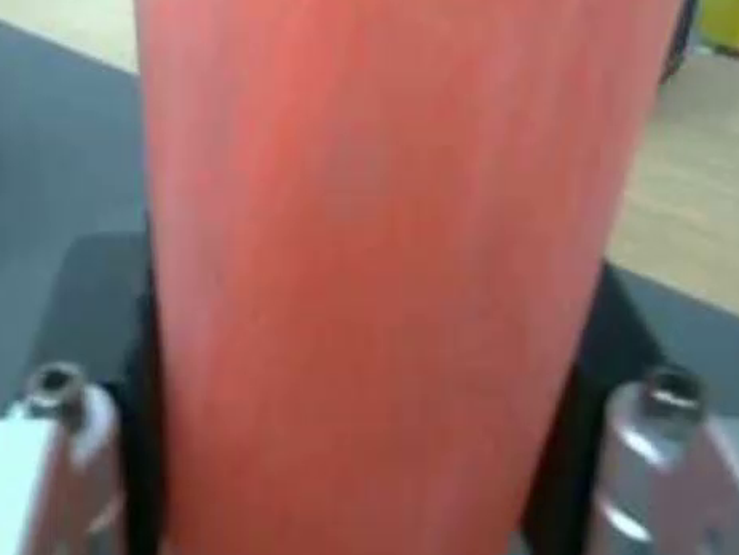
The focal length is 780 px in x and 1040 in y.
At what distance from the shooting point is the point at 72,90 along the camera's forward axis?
1.081ft

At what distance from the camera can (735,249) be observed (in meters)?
0.283

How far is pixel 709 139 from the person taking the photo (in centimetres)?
36.1

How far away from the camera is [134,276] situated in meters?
0.098

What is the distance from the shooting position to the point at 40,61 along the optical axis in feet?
1.148

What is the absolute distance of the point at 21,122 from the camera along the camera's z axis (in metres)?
0.299

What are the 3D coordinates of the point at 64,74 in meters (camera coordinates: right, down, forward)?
(-0.142, -0.071, 0.342)

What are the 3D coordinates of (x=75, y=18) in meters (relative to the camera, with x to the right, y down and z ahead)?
(-0.166, -0.110, 0.415)

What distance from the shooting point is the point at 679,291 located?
0.817ft

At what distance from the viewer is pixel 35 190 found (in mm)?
257

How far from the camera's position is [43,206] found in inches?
9.85
